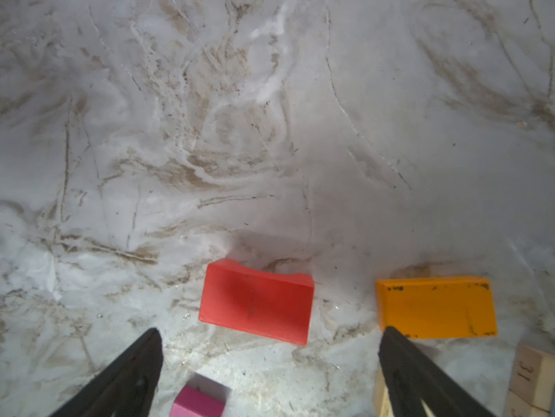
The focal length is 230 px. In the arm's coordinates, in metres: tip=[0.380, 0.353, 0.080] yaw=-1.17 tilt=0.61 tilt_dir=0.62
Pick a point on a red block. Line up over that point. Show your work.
Red block: pixel (256, 301)
Going straight down, the gripper lands at: (277, 316)
Error right in the image ≈ -0.011 m
Error up in the image ≈ 0.007 m
Image right, in the arm's axes = (cos(yaw), sin(yaw)) = (cos(-1.17), sin(-1.17)) = (0.390, -0.921)
Image up, in the arm's axes = (-sin(yaw), cos(yaw)) = (0.921, 0.390)
Move = error right * image right + error up * image up = -0.011 * (0.390, -0.921) + 0.007 * (0.921, 0.390) = (0.002, 0.013) m
Goal = tip + move = (0.380, 0.353) + (0.002, 0.013) = (0.382, 0.366) m
Distance to move = sqrt(0.002^2 + 0.013^2) = 0.013 m
Already lined up (within 0.02 m)? 0.013 < 0.02, so yes
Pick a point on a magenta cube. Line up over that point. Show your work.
Magenta cube: pixel (199, 403)
Going straight down, the gripper lands at: (277, 316)
Error right in the image ≈ -0.051 m
Error up in the image ≈ -0.057 m
Image right, in the arm's axes = (cos(yaw), sin(yaw)) = (cos(-1.17), sin(-1.17)) = (0.390, -0.921)
Image up, in the arm's axes = (-sin(yaw), cos(yaw)) = (0.921, 0.390)
Move = error right * image right + error up * image up = -0.051 * (0.390, -0.921) + (-0.057) * (0.921, 0.390) = (-0.072, 0.025) m
Goal = tip + move = (0.380, 0.353) + (-0.072, 0.025) = (0.308, 0.378) m
Distance to move = sqrt((-0.072)^2 + 0.025^2) = 0.076 m
Already lined up (within 0.02 m)? 0.076 >= 0.02, so no
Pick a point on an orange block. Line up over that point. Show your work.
Orange block: pixel (435, 308)
Going straight down, the gripper lands at: (277, 316)
Error right in the image ≈ 0.088 m
Error up in the image ≈ 0.002 m
Image right, in the arm's axes = (cos(yaw), sin(yaw)) = (cos(-1.17), sin(-1.17)) = (0.390, -0.921)
Image up, in the arm's axes = (-sin(yaw), cos(yaw)) = (0.921, 0.390)
Move = error right * image right + error up * image up = 0.088 * (0.390, -0.921) + 0.002 * (0.921, 0.390) = (0.036, -0.080) m
Goal = tip + move = (0.380, 0.353) + (0.036, -0.080) = (0.416, 0.273) m
Distance to move = sqrt(0.036^2 + (-0.080)^2) = 0.088 m
Already lined up (within 0.02 m)? 0.088 >= 0.02, so no
